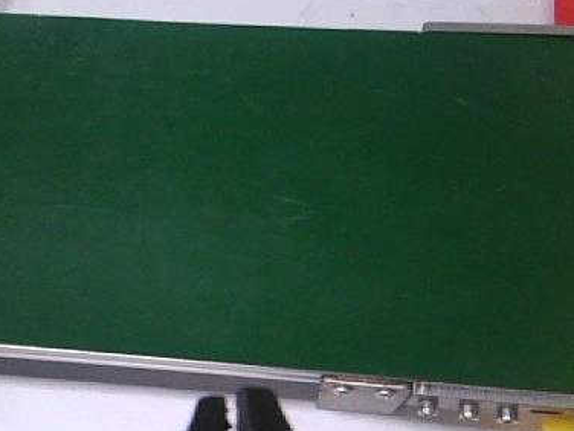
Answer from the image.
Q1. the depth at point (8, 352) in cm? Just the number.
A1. 28.0

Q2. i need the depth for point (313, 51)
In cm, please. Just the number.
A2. 32.9

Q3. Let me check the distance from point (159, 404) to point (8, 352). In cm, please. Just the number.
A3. 8.3

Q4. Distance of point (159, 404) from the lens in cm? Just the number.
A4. 33.9

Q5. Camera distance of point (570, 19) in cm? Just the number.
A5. 38.4

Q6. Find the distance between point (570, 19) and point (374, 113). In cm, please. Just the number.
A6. 13.1

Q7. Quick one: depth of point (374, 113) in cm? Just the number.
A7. 31.9

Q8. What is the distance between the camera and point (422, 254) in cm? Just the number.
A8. 29.5

